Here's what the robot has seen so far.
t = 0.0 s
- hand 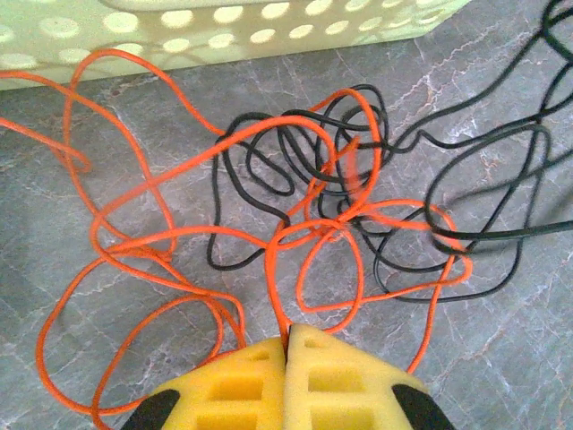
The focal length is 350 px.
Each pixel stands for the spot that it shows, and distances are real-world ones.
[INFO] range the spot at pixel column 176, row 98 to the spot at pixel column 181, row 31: 3.2 centimetres
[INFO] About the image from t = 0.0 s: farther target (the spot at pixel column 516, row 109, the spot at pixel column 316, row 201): the spot at pixel column 516, row 109
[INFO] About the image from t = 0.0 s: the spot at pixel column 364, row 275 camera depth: 14.9 centimetres
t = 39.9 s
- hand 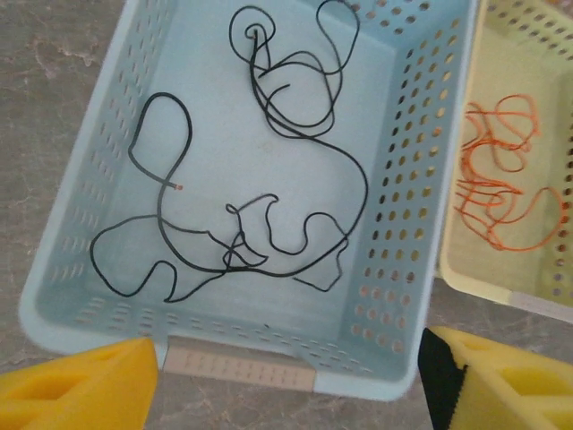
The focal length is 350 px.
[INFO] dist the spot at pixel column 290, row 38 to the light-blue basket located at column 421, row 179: 15.6 centimetres
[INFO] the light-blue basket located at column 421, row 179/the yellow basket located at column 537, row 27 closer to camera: the light-blue basket
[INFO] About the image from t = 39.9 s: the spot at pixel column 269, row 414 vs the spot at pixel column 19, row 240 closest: the spot at pixel column 19, row 240
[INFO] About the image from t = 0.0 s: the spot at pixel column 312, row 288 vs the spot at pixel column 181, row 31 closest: the spot at pixel column 181, row 31
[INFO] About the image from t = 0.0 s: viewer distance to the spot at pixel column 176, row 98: 13.2 centimetres
